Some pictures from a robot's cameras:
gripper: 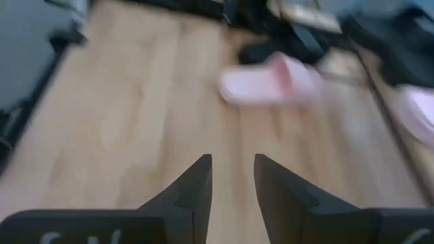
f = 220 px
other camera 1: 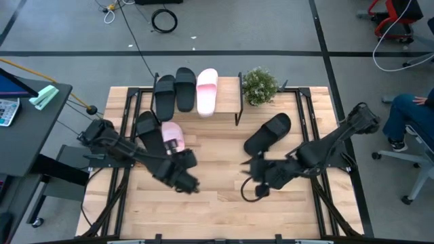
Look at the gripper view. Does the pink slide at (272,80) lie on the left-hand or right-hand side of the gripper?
Right.

